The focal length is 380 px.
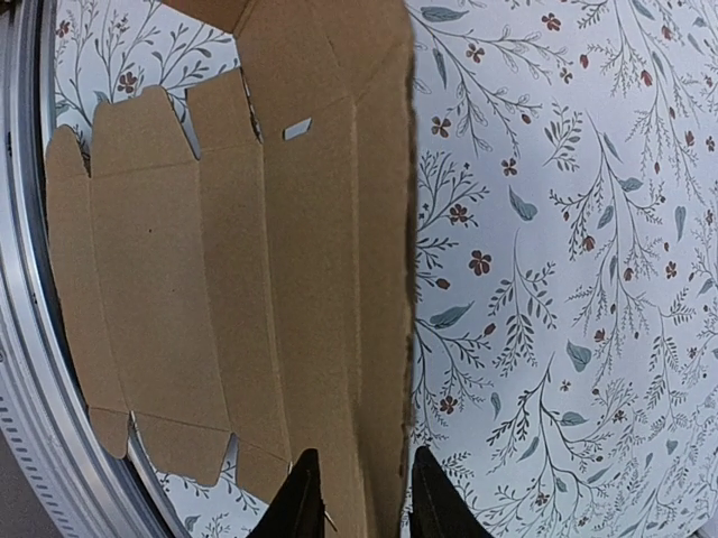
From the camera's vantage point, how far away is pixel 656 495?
0.315m

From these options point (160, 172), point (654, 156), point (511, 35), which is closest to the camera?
point (160, 172)

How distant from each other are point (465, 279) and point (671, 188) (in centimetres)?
21.9

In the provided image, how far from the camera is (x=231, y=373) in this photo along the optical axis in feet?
0.753

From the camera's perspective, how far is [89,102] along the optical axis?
20.6 cm

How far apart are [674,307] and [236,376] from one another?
377mm

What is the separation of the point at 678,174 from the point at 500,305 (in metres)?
0.218

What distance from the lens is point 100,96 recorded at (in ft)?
0.679

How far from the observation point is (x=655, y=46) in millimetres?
236

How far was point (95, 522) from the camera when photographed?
250 mm

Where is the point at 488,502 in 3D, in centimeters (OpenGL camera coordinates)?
(11.3, -20.8, -28.1)

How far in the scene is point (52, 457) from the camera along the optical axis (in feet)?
0.780

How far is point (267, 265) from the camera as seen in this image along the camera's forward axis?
20.8cm

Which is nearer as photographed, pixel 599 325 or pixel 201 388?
pixel 201 388

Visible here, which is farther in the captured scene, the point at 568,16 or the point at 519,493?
the point at 519,493

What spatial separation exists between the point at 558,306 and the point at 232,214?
0.233 metres

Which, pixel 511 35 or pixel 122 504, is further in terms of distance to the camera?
pixel 122 504

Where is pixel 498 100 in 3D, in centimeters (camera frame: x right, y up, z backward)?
(9.4, 11.4, -23.3)

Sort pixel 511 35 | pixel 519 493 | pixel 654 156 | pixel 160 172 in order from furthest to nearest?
pixel 519 493
pixel 654 156
pixel 511 35
pixel 160 172

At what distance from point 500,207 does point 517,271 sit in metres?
0.046

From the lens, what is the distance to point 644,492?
31.0 cm

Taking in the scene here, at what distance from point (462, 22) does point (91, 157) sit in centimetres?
26.8

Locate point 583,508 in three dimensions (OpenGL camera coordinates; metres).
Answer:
(0.234, -0.253, -0.299)
